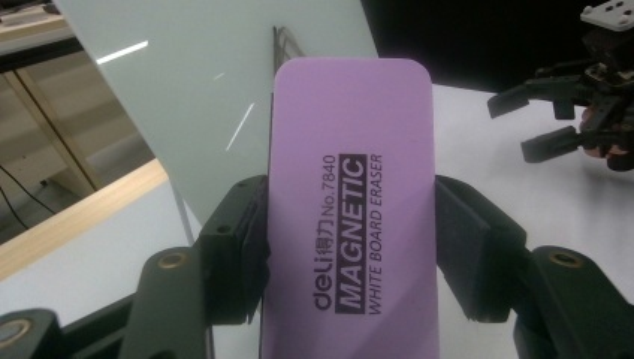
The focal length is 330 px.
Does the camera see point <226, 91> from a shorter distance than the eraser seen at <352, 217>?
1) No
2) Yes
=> 1
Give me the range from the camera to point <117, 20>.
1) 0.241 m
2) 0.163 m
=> 2
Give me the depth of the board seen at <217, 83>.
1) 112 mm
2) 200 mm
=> 2
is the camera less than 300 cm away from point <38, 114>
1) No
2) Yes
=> 2
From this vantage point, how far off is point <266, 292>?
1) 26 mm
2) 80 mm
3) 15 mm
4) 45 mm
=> 2
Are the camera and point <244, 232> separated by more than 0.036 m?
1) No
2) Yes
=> 2
